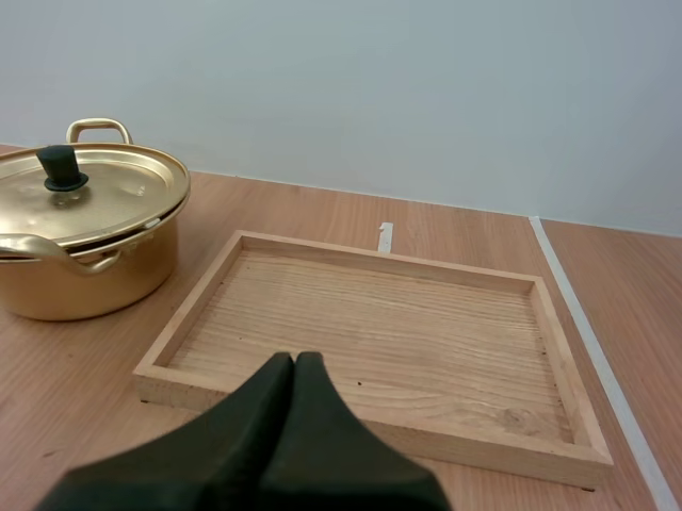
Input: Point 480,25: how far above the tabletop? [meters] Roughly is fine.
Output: around 0.18m
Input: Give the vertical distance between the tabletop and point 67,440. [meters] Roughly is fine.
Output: around 0.00m
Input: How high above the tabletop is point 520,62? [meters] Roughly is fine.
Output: around 0.16m
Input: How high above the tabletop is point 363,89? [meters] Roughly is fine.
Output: around 0.12m
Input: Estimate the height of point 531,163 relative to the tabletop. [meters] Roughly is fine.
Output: around 0.06m
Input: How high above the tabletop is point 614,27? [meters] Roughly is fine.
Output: around 0.19m
